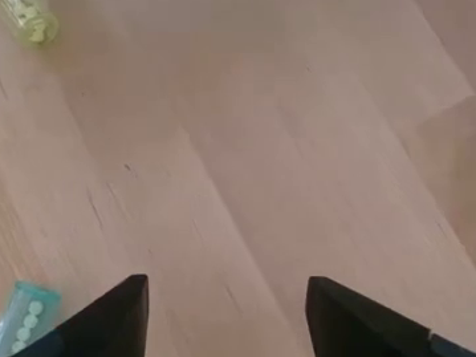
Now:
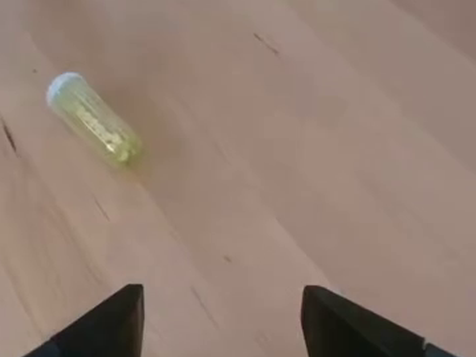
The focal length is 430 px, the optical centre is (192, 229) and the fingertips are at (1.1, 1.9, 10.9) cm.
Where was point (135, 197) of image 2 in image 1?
[43, 82]
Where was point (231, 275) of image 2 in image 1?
[131, 187]
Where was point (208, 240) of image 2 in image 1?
[114, 146]
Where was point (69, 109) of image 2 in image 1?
out of view
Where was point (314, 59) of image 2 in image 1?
out of view
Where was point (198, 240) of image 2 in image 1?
[103, 144]
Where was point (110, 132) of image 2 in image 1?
[24, 3]
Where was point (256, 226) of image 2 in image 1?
[167, 141]
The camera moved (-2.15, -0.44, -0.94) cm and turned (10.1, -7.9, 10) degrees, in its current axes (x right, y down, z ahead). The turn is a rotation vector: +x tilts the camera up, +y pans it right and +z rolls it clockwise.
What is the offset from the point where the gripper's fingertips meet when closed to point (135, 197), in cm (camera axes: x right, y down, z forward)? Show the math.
Match in image 1: (43, 82)
Lens distortion: small
Corrected for the turn = (43, 82) rotated by (-10.1, 7.9, -10) degrees = (96, 187)
Parallax in x = 96 - 135 = -39 px
Pixels from centre = 96 - 192 = -96 px
Depth = (focal length * move right - pixels from centre * move ahead) / parallax = (430 * (-2.15) - (-96) * (-0.94)) / (-39) = (-924.5 - 90.24) / (-39) = -1014.74 / (-39) = 26.0 cm
Right of the camera = (x - centre x) * depth / focal length = (135 - 192) * 26.0 / 430 = -3.4 cm
Down from the camera = (y - centre y) * depth / focal length = (197 - 229) * 26.0 / 430 = -1.9 cm
From the fingertips = (right, down, depth) - fingertips = (-3.4, -1.9, 26.0) - (1.1, 1.9, 10.9) = (-4.5, -3.8, 15.1) cm
Between the fingers? no
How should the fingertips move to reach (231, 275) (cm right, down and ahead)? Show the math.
Match in image 1: (131, 187)
Lens distortion: small
Corrected for the turn = (131, 187) rotated by (-10.1, 7.9, -10) degrees = (191, 269)
Parallax in x = 191 - 231 = -40 px
Pixels from centre = 191 - 192 = -1 px
Depth = (focal length * move right - pixels from centre * move ahead) / parallax = (430 * (-2.15) - (-1) * (-0.94)) / (-40) = (-924.5 - 0.94) / (-40) = -925.44 / (-40) = 23.1 cm
Right of the camera = (x - centre x) * depth / focal length = (231 - 192) * 23.1 / 430 = 2.1 cm
Down from the camera = (y - centre y) * depth / focal length = (275 - 229) * 23.1 / 430 = 2.5 cm
From the fingertips = (right, down, depth) - fingertips = (2.1, 2.5, 23.1) - (1.1, 1.9, 10.9) = (1.0, 0.6, 12.2) cm
Between the fingers? no
